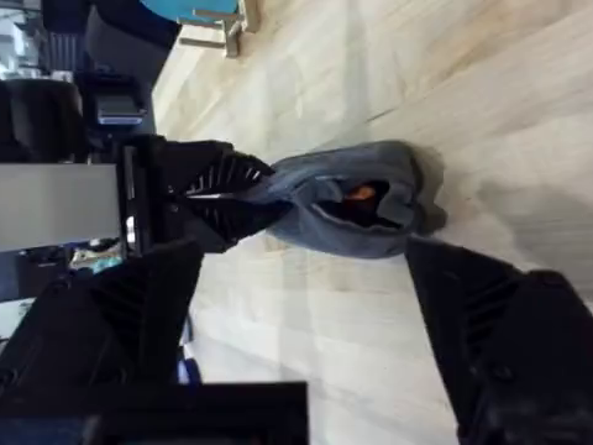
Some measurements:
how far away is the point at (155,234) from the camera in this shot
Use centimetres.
35.1 cm
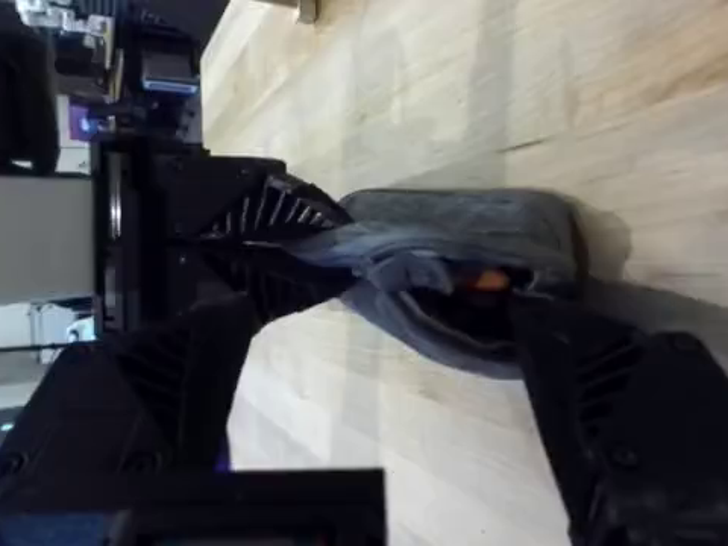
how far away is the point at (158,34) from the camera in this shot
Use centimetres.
539.4 cm
